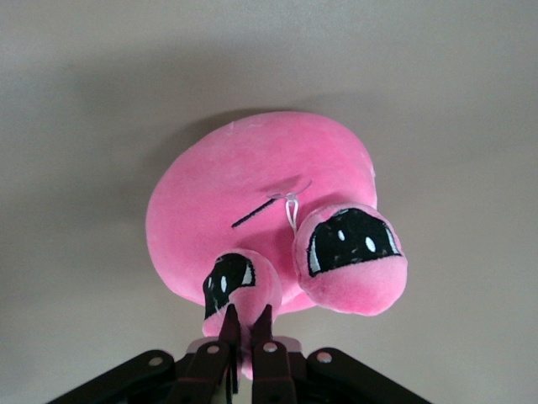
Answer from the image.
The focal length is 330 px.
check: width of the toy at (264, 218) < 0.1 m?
No
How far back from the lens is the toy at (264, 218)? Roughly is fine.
8 in
